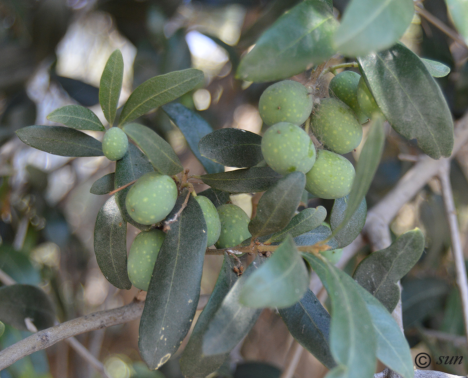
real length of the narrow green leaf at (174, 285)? 0.058 m end to end.
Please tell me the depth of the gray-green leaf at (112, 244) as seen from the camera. Roughly 0.172 m from the viewpoint.
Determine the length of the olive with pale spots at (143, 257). Estimated 0.021 m.
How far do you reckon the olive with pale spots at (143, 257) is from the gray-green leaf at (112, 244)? They're about 0.019 m apart.
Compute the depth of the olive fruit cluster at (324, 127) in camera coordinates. I'd say 0.163 m.
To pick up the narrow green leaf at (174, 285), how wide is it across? roughly 0.016 m
